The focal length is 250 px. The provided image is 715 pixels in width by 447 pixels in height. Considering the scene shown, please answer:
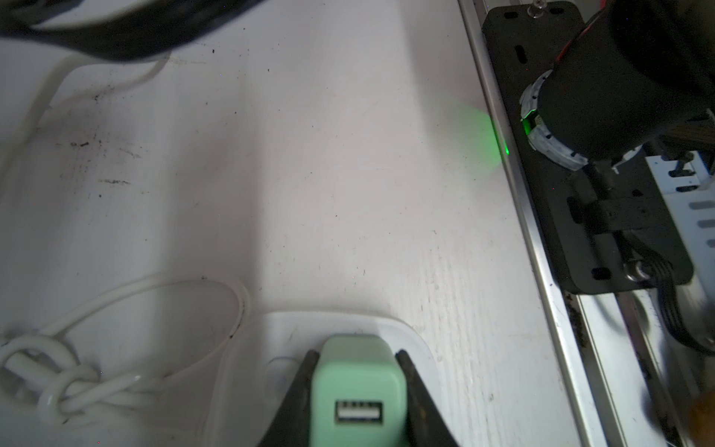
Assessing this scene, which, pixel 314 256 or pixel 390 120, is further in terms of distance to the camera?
pixel 390 120

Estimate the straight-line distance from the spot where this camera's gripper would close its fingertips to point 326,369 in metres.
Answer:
0.028

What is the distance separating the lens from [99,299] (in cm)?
14.5

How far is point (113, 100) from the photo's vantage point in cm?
18.3

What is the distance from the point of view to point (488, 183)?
164 mm

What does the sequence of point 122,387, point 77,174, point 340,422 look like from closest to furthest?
point 340,422
point 122,387
point 77,174

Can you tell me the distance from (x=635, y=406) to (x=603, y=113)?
0.468ft

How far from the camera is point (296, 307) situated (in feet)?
0.472

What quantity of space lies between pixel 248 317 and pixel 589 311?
0.194 meters

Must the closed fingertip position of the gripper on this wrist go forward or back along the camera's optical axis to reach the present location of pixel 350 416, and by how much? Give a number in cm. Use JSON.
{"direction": "back", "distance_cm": 2.7}

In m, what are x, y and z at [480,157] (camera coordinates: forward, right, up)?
(0.169, 0.084, 0.038)

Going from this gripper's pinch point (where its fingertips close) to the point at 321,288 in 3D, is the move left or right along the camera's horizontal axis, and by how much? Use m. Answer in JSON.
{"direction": "left", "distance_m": 0.020}

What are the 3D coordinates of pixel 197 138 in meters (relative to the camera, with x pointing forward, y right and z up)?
(0.174, -0.110, 0.051)

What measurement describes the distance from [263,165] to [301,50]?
0.094m

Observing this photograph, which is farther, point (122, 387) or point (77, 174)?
point (77, 174)

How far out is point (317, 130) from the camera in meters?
0.175

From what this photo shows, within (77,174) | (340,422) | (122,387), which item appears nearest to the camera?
(340,422)

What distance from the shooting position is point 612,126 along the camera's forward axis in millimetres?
124

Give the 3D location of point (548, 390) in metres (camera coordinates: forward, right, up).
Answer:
(0.133, 0.102, -0.085)

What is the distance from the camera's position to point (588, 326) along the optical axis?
5.55 inches

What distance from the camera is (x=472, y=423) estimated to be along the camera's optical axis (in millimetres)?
129

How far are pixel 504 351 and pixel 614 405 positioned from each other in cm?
5.9

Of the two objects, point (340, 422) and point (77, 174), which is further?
point (77, 174)

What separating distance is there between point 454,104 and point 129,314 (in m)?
0.240

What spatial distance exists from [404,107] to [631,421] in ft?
0.686

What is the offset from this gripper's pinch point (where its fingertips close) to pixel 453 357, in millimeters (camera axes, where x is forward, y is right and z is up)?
(43, 54, -20)

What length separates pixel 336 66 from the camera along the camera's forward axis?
190 mm
